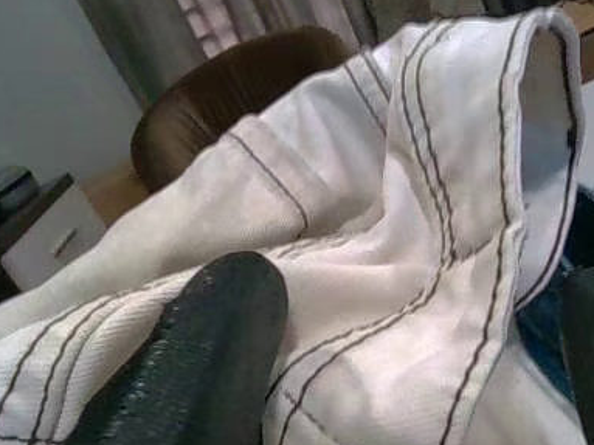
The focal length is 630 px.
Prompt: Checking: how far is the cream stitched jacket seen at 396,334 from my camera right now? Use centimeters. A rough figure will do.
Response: 10 cm

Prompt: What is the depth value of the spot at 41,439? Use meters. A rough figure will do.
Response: 0.10 m

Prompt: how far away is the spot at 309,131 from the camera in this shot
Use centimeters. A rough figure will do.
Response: 15 cm

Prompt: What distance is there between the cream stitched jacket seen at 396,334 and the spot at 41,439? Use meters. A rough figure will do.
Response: 0.06 m

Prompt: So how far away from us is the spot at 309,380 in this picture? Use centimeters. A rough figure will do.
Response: 9 cm

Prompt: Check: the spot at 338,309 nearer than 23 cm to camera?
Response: Yes

